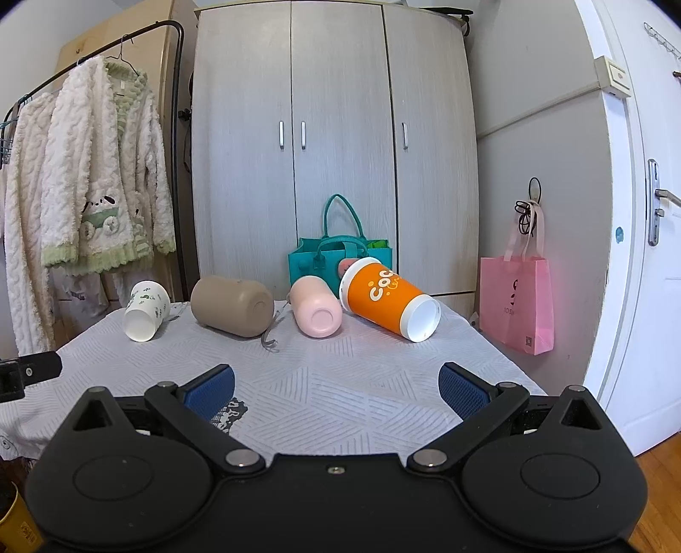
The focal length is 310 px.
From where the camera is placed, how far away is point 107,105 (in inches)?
22.54

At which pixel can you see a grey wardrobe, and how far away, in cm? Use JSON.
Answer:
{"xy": [336, 149], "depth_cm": 98.2}

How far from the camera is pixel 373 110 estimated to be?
96.0cm

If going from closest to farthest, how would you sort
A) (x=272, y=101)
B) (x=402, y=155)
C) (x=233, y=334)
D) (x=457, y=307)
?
(x=233, y=334) < (x=272, y=101) < (x=402, y=155) < (x=457, y=307)

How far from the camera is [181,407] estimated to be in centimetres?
7.4

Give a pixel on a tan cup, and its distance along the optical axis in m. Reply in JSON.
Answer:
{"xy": [232, 306], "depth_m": 0.375}

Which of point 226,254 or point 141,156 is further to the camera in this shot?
point 226,254

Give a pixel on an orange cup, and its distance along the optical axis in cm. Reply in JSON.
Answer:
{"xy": [388, 300], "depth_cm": 38.8}

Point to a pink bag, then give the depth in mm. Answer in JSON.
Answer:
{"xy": [517, 304], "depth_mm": 801}

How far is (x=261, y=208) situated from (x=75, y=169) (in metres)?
0.611

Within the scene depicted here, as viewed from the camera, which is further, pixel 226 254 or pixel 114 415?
pixel 226 254

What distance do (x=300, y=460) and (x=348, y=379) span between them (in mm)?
250

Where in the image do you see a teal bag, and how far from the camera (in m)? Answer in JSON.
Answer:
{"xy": [336, 260], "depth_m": 0.871}

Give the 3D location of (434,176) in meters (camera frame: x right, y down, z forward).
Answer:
(0.364, -0.432, 1.050)

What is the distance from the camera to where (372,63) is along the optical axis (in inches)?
35.79

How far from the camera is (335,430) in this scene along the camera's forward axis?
22.6 cm

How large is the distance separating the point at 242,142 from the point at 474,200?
2.861ft

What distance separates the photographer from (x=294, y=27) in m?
0.828

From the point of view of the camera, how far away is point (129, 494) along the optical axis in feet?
0.128

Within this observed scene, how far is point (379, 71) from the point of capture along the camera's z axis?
0.921 metres

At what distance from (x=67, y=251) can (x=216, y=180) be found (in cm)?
55.5

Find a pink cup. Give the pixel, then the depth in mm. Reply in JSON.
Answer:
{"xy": [316, 312], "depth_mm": 383}

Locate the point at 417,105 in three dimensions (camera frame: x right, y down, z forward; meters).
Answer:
(0.301, -0.691, 0.972)
